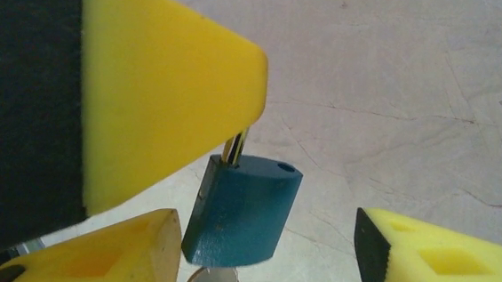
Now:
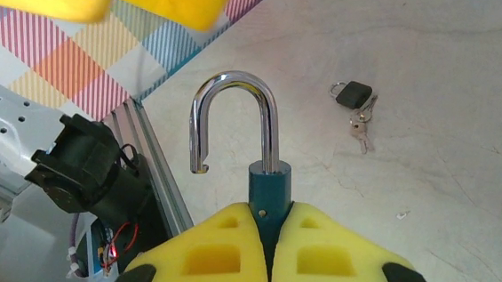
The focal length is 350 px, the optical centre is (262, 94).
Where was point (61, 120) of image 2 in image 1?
moved
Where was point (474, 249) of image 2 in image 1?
[322, 214]
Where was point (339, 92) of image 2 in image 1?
hidden
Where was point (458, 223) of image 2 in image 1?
[308, 191]
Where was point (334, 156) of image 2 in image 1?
hidden
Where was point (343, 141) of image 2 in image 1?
hidden
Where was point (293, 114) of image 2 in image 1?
hidden
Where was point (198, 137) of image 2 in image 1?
moved
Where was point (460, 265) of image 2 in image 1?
[313, 234]
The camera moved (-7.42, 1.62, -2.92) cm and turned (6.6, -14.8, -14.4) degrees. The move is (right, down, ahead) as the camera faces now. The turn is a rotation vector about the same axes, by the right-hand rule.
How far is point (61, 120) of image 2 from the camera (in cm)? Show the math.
Same point in image 1: it moved, so can't triangulate
Depth by eye ≈ 37.3 cm
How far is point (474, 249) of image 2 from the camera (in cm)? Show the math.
Same point in image 1: (322, 214)
Lens distortion: small
Without the rotation = (322, 214) rotated by (-6.6, 14.8, 14.4) degrees = (384, 297)
Disparity in x = 384 - 474 = -90 px
Pixels from centre = 384 - 262 = 122 px
Depth = (focal length × move right - pixels from centre × move ahead) / disparity = (350 × (-7.42) - 122 × (-2.92)) / (-90) = (-2597 - (-356.24)) / (-90) = -2240.76 / (-90) = 24.9 cm
